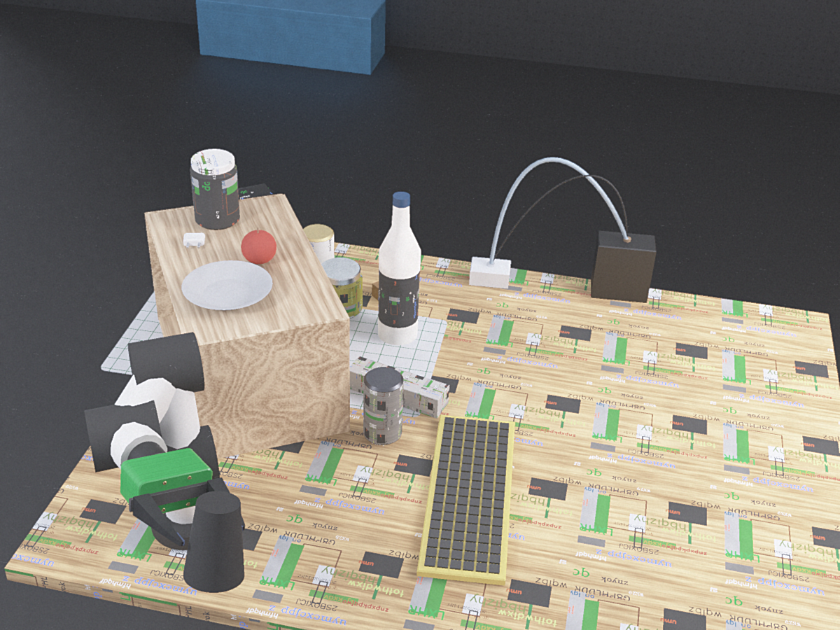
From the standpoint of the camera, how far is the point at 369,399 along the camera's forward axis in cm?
179.6

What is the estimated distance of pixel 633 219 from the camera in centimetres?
388.7

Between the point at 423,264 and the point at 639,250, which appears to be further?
the point at 423,264

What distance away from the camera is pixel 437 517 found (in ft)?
5.542

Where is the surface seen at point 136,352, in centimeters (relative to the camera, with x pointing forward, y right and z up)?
(154.1, -39.8, -5.3)

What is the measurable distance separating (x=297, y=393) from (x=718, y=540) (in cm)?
70.2

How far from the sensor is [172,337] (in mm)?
1572

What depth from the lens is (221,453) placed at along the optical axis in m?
1.800

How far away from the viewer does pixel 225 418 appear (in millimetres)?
1762

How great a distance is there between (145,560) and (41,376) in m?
1.578

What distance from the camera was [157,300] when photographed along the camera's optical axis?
6.868 feet

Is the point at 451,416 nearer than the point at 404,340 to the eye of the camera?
Yes

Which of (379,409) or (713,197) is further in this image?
(713,197)

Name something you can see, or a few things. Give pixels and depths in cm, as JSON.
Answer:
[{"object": "cup", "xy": [215, 544], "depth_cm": 128.4}, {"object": "keyboard", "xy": [468, 502], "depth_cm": 172.3}]

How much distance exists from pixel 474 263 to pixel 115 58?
3228 millimetres

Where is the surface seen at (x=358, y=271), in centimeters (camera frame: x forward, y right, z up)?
(210.5, -11.8, 8.3)

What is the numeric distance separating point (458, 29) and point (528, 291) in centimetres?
308.3

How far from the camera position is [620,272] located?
2190mm
